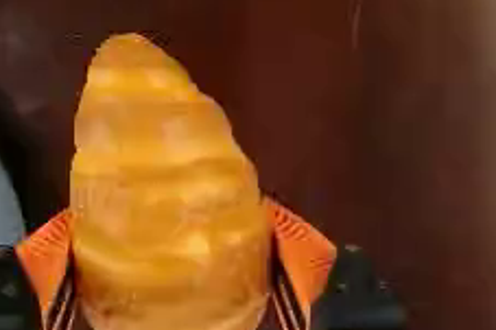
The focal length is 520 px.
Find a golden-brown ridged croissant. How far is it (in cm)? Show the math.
Position in the image: (169, 226)
Edge pixels: (73, 238), (267, 238)
Span in pixels = 267 − 73 = 194 px
Physical span ≈ 6.0 cm
Depth = focal length × physical span ÷ span in pixels = 520 × 6.0 ÷ 194 = 16.1 cm
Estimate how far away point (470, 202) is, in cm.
29.8
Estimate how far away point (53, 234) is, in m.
0.169
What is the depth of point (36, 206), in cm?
31.6
